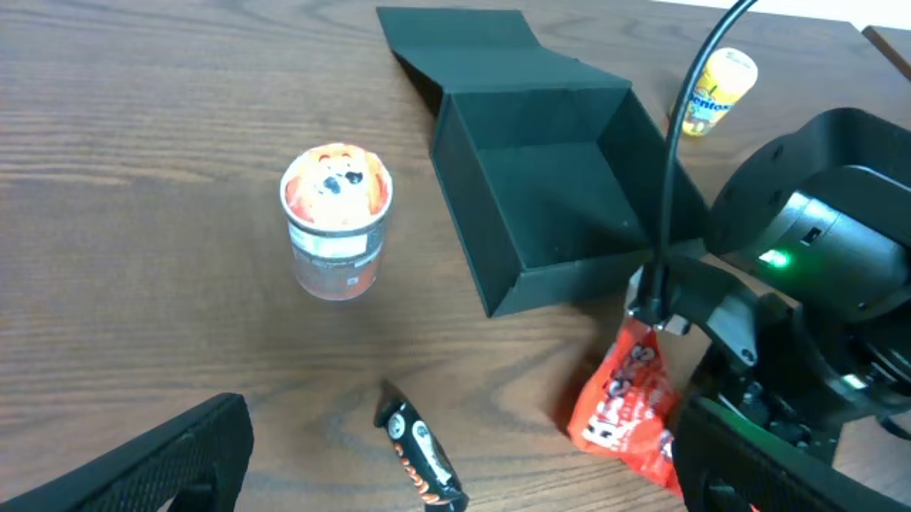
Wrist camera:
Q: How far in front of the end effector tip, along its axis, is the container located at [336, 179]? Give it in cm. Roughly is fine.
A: 22
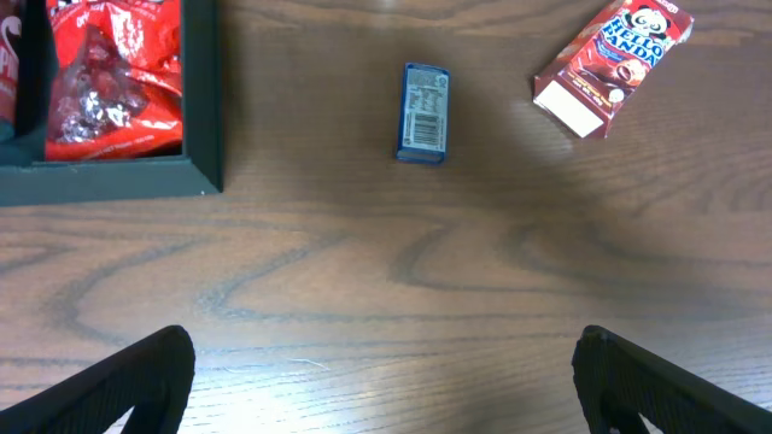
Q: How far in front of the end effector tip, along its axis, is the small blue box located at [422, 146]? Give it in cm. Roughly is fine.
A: 23
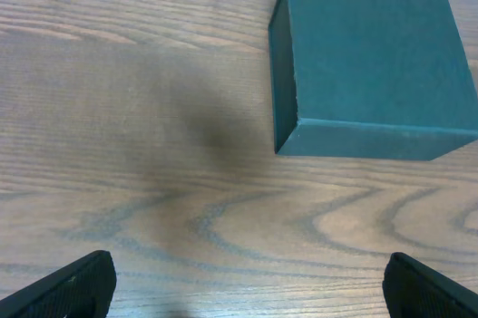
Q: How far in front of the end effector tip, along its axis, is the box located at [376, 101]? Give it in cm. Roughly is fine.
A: 21
